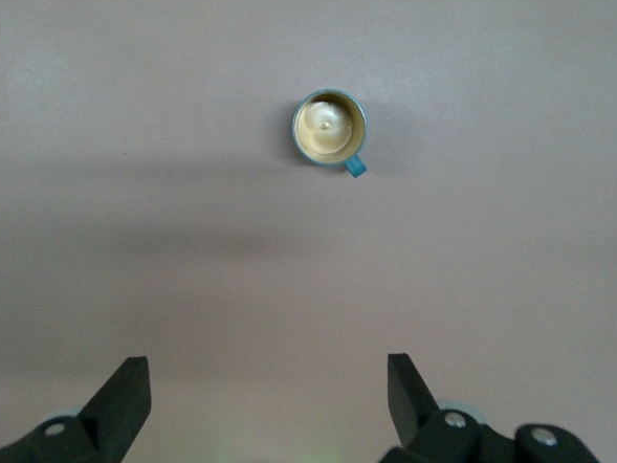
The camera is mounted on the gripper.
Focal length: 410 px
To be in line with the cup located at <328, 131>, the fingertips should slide 5.6 cm right.
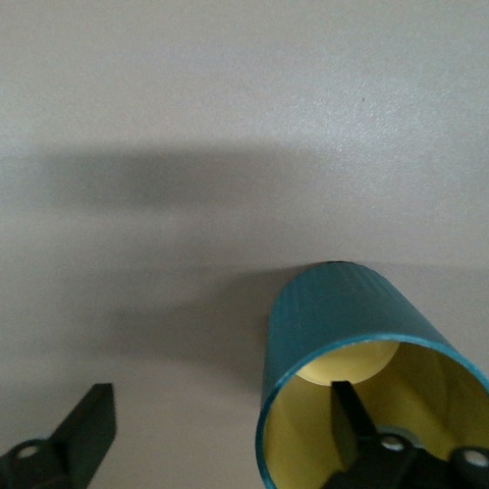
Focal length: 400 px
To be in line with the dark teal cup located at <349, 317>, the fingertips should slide 4.6 cm right.
